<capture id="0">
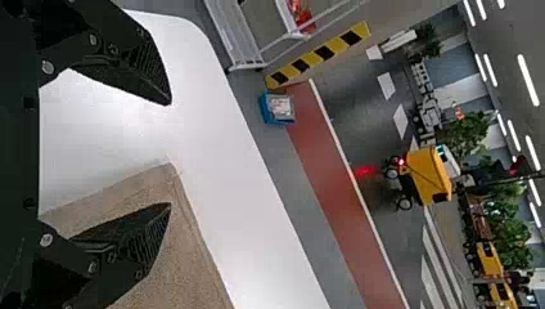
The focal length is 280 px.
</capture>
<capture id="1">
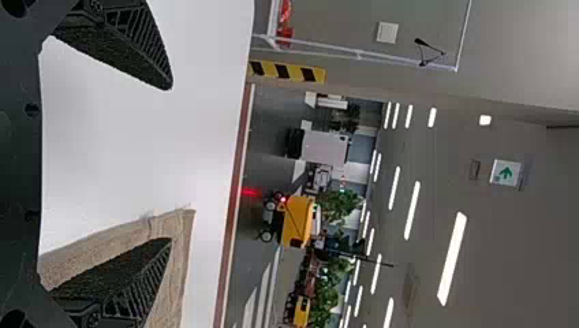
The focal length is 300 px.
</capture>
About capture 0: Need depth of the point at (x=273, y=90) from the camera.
2.24 m

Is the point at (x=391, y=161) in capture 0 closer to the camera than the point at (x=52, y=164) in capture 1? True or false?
False

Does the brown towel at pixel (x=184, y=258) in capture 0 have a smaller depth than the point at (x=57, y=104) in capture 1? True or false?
False

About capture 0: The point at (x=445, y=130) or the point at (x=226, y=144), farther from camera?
The point at (x=445, y=130)

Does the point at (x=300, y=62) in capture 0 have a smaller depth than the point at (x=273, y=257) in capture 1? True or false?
True

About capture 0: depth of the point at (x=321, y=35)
1.79 m

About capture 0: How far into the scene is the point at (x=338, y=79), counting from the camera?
3.74 m

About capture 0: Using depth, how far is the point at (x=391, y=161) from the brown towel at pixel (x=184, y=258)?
4.45 m

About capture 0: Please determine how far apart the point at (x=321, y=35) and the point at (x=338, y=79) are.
2.05 m

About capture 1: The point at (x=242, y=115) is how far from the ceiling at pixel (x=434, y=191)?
3.83 m

